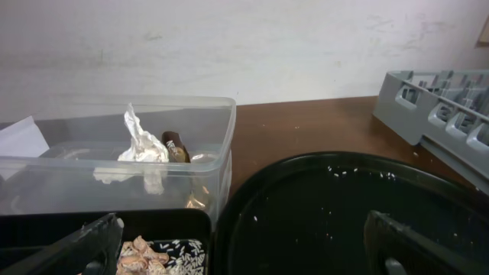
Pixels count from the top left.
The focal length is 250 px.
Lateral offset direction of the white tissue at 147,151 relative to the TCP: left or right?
left
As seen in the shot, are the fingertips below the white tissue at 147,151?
yes
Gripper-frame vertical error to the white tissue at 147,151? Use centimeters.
9.9 cm down
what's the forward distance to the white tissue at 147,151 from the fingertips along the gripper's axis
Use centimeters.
about 23.5 cm
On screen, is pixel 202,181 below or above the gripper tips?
above
